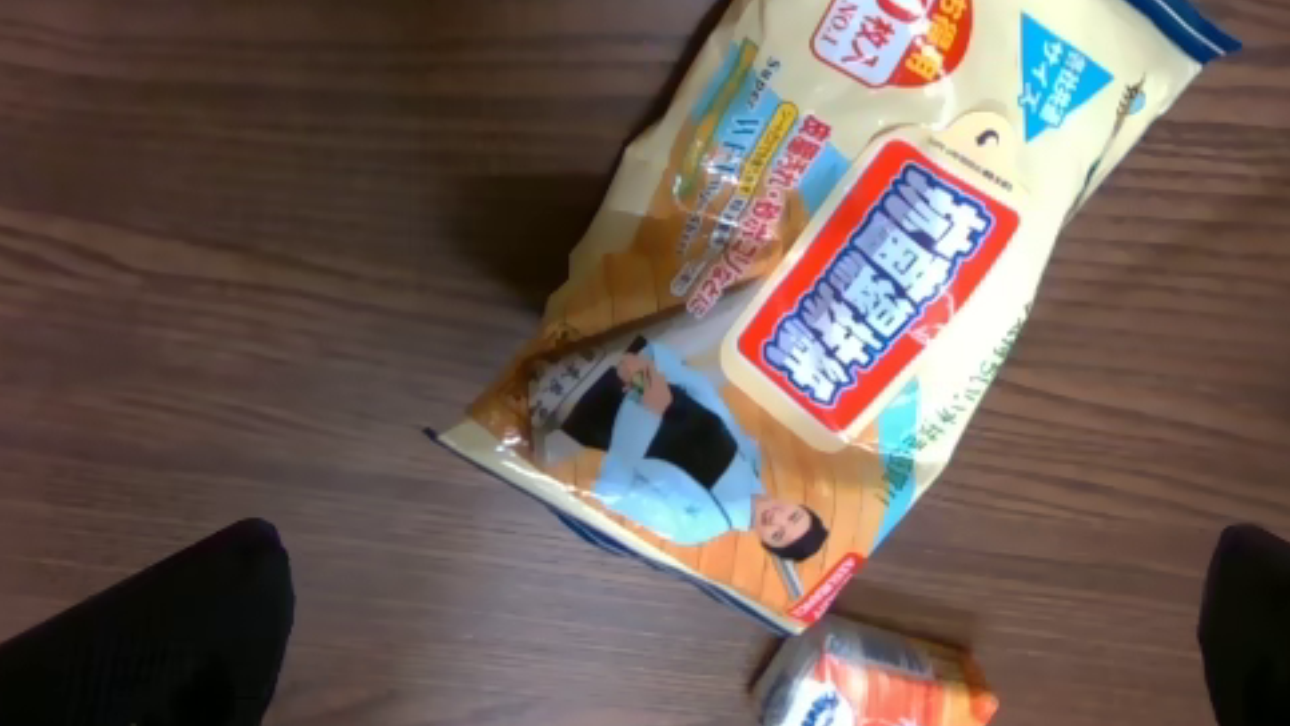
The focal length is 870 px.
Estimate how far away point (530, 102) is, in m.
0.24
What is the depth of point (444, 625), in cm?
30.1
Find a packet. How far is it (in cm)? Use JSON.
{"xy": [952, 52], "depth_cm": 20.5}
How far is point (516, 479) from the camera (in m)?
0.21
